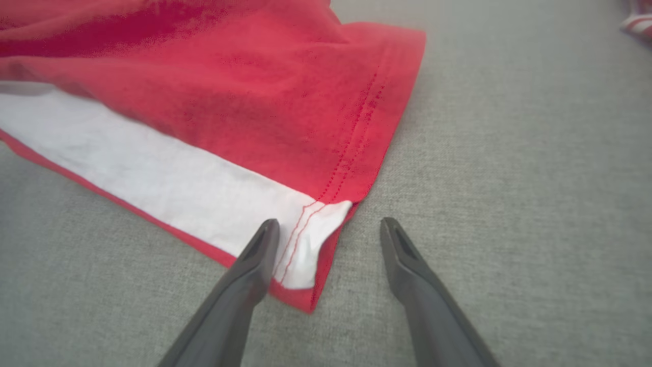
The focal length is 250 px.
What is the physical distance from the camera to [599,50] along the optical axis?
0.129m

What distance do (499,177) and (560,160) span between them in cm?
2.5

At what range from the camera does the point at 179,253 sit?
0.117 m

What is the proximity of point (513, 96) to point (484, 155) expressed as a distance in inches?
1.69

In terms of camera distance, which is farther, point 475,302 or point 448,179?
point 448,179

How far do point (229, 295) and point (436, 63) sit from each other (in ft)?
0.532

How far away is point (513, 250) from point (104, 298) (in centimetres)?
17.5

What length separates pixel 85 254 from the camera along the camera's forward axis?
0.125 m

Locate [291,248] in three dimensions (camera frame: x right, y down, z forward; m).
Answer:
(-0.014, 0.019, 0.104)

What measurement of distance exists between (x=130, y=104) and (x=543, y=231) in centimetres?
20.4

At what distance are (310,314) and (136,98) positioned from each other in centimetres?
14.8

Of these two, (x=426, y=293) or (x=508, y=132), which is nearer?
(x=426, y=293)

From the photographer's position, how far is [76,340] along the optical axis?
11.0 centimetres

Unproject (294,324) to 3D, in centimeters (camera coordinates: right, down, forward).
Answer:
(-1.2, 4.5, 9.2)

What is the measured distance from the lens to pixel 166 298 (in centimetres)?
11.0

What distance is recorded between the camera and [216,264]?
0.111 meters

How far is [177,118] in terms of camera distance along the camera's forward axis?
13.1cm

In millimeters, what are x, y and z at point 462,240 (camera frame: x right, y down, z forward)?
(50, 14, 91)

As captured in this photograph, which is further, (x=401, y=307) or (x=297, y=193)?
(x=297, y=193)

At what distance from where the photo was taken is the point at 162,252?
0.119 m

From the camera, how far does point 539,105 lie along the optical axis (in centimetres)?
11.4
